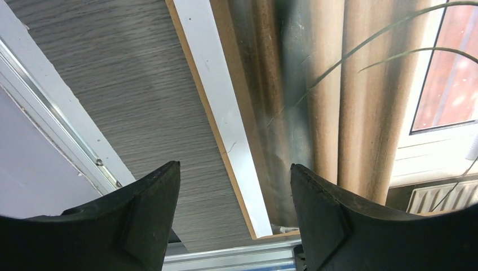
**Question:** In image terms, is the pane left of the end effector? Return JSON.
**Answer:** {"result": false}

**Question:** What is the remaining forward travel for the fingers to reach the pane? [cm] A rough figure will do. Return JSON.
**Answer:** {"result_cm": 4}

